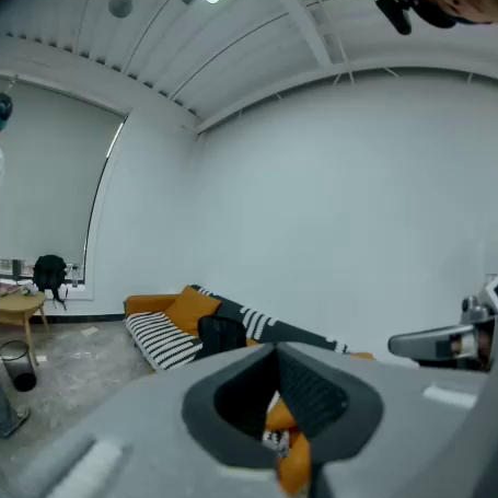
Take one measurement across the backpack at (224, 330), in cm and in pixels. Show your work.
Real size ≈ 19.8 cm
Opposite edges: (199, 337), (243, 326)
Size in pixels = √((243 − 199)² + (337 − 326)²) = 45 px
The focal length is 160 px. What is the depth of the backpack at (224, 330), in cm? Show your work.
Depth = focal length × real size ÷ size in pixels = 160 × 19.8 ÷ 45 = 70.4 cm
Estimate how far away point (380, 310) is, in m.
0.780
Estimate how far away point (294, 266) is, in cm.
107.8
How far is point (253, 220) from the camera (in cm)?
130.6
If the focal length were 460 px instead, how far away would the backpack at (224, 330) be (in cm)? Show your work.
Depth = focal length × real size ÷ size in pixels = 460 × 19.8 ÷ 45 = 202.4 cm
